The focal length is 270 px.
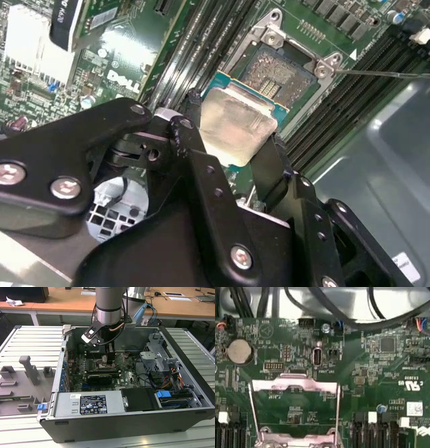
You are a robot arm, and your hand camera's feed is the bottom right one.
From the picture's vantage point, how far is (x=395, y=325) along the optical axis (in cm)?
23.3

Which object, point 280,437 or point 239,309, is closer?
point 280,437

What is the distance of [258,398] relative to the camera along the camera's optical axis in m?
0.226

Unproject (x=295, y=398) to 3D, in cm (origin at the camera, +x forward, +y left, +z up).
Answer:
(22.5, 2.2, -2.5)

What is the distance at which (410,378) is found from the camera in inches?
8.88

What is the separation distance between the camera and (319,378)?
0.225m

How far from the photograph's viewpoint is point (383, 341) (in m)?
0.230

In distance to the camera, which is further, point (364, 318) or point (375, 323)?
point (364, 318)

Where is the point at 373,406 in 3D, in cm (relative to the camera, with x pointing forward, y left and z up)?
(22.3, -4.2, -3.2)

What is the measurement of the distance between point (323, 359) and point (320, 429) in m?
0.057

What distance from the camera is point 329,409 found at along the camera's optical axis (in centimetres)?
22.3

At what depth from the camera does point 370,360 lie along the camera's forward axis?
0.750ft

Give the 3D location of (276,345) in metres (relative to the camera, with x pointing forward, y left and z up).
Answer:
(0.232, 0.039, 0.018)

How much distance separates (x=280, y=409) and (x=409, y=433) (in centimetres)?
10.3

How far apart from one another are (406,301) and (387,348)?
5.2 cm

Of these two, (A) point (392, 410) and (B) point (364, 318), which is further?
(B) point (364, 318)

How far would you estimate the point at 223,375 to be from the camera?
229mm

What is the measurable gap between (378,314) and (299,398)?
0.099m

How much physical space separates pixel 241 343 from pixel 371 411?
12.0cm

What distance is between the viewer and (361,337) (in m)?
0.232

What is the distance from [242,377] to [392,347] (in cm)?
12.7
